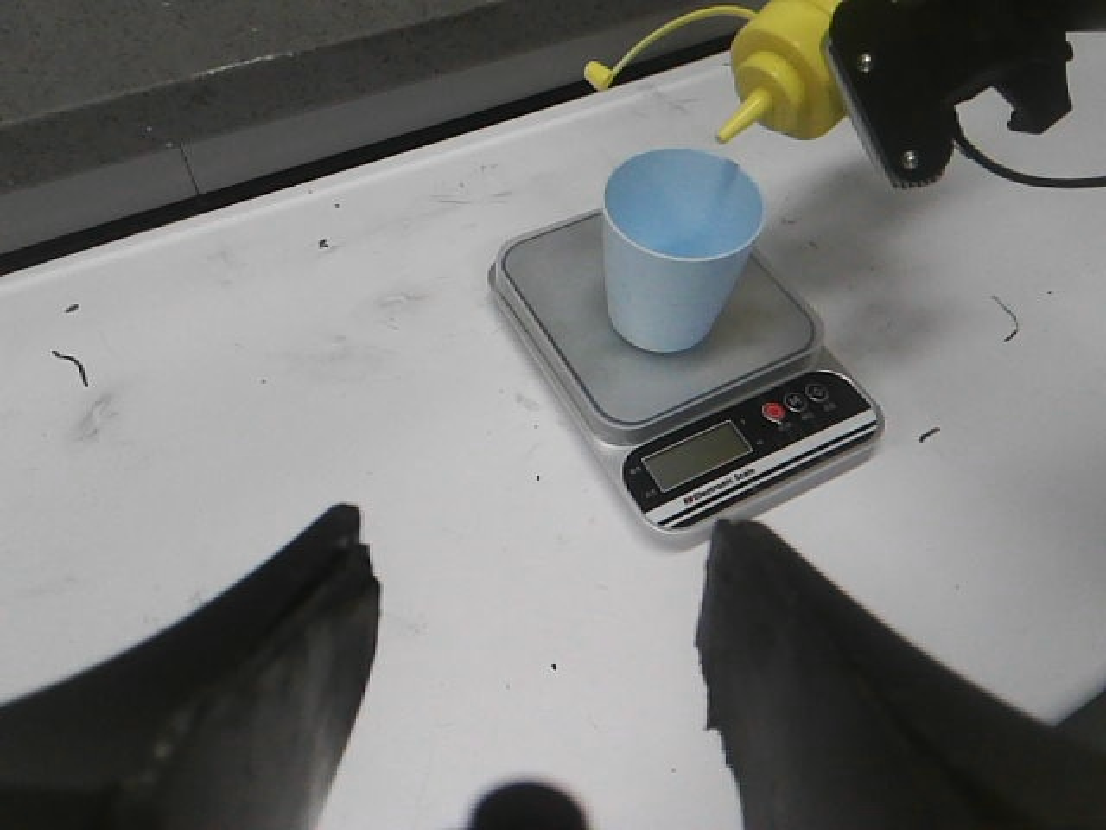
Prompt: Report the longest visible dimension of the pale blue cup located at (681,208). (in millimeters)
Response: Probably 99 millimeters.

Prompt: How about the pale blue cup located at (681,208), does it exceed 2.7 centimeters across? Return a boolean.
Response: true

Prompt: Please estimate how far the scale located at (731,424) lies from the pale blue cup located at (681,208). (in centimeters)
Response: roughly 11.3 centimeters

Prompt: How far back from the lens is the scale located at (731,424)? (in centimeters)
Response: 43.6 centimeters, roughly.

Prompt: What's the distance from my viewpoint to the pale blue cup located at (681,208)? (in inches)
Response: The depth is 16.9 inches.

